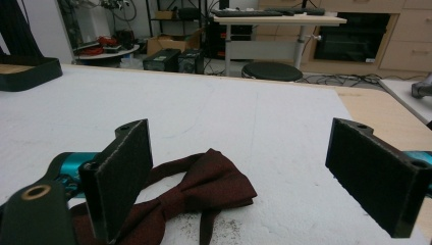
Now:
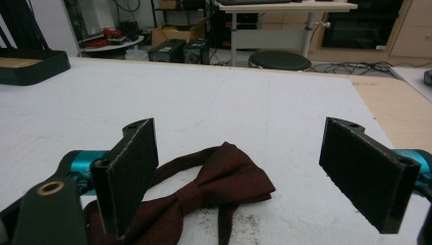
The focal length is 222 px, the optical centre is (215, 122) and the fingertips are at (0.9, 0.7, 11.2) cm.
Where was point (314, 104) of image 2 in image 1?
[300, 114]
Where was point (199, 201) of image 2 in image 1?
[181, 206]
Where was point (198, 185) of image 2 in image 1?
[181, 190]
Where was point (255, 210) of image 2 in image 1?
[237, 215]
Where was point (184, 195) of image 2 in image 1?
[167, 199]
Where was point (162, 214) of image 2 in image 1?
[144, 218]
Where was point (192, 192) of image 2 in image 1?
[174, 197]
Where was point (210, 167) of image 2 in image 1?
[194, 173]
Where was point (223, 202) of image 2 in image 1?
[205, 207]
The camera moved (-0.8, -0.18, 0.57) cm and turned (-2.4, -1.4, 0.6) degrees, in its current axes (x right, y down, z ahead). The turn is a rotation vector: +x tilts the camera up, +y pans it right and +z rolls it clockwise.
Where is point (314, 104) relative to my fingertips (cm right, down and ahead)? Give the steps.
In image 1: (300, 114)
Lens distortion: small
Without the rotation = (300, 114) rotated by (2.4, 1.4, -0.6) degrees = (306, 104)
Disparity in x = 306 - 314 = -8 px, too small to triangulate
Depth by eye ≈ 28.7 cm
Right of the camera = (x - centre x) × depth / focal length = (314 - 215) × 28.7 / 222 = 12.8 cm
Down from the camera = (y - centre y) × depth / focal length = (104 - 122) × 28.7 / 222 = -2.3 cm
From the fingertips = (right, down, depth) - fingertips = (12.8, -2.3, 28.7) - (0.9, 0.7, 11.2) = (11.9, -3.0, 17.5) cm
Between the fingers? no
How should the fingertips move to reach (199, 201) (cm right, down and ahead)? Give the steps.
In image 1: (181, 206)
Lens distortion: small
Without the rotation = (181, 206) rotated by (2.4, 1.4, -0.6) degrees = (188, 196)
Disparity in x = 188 - 199 = -11 px
Pixels from centre = 188 - 215 = -27 px
Depth = (focal length × move right - pixels from centre × move ahead) / disparity = (222 × (-0.8) - (-27) × 0.57) / (-11) = (-177.6 - (-15.39)) / (-11) = -162.21 / (-11) = 14.7 cm
Right of the camera = (x - centre x) × depth / focal length = (199 - 215) × 14.7 / 222 = -1.1 cm
Down from the camera = (y - centre y) × depth / focal length = (201 - 122) × 14.7 / 222 = 5.2 cm
From the fingertips = (right, down, depth) - fingertips = (-1.1, 5.2, 14.7) - (0.9, 0.7, 11.2) = (-2.0, 4.5, 3.5) cm
Between the fingers? no
